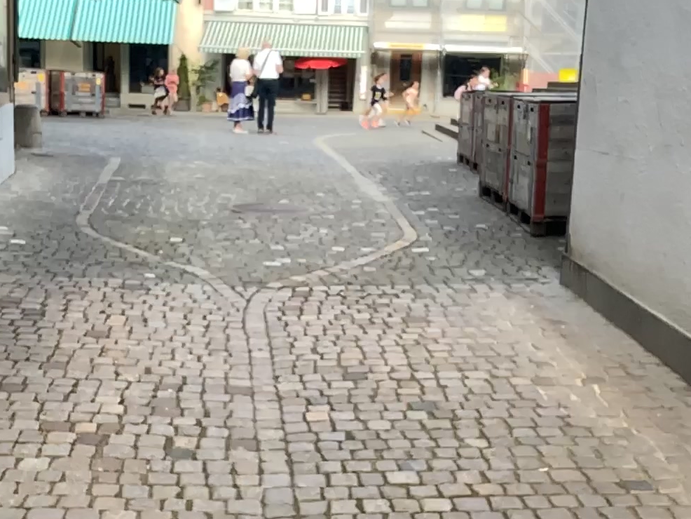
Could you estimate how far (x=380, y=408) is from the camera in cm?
421

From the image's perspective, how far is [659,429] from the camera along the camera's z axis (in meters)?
4.06

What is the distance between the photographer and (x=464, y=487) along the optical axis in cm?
349

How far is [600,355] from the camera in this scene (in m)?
5.02

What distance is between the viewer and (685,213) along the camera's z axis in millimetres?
4654

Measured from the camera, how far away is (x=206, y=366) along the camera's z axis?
4646 mm
